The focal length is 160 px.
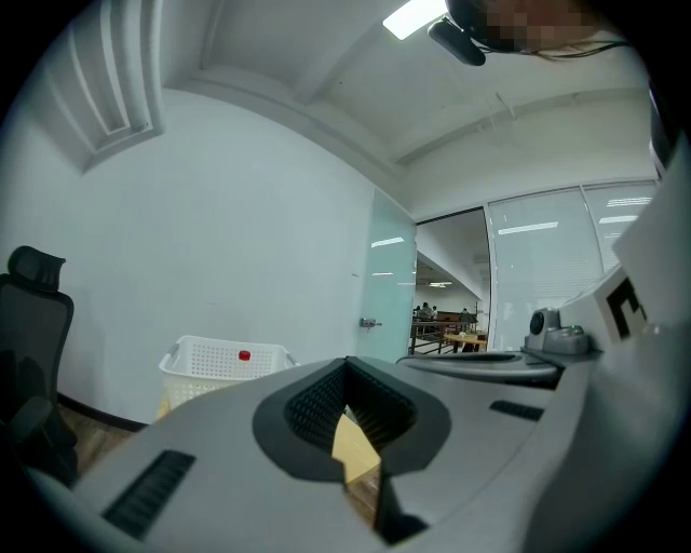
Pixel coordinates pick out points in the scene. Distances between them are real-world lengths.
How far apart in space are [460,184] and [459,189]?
0.281 ft

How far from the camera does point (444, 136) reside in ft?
5.773

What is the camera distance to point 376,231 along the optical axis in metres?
1.565

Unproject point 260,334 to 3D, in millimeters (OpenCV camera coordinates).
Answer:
(-552, 376, 955)

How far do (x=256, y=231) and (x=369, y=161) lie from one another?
1.937 metres

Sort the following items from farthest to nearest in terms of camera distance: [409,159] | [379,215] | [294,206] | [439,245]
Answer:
[439,245], [409,159], [379,215], [294,206]

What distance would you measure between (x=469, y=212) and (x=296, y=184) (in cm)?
188.0

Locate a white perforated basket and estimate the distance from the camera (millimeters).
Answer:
[221, 367], 441 millimeters

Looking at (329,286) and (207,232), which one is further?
(329,286)

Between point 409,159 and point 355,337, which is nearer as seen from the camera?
point 355,337

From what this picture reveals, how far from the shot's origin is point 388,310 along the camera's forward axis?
5.282ft

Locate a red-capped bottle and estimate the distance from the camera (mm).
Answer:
(245, 355), 379 mm

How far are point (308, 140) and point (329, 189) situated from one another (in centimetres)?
52.3

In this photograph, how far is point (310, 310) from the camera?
1188 millimetres

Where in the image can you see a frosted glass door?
(388, 286)

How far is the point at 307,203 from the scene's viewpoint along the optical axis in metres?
1.205

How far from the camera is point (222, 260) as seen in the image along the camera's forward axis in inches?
33.09

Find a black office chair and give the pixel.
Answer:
(26,355)

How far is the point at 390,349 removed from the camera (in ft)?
5.289

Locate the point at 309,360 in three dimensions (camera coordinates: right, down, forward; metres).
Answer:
(-0.280, 0.642, 1.152)

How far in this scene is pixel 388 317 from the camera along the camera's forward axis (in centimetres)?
160.4
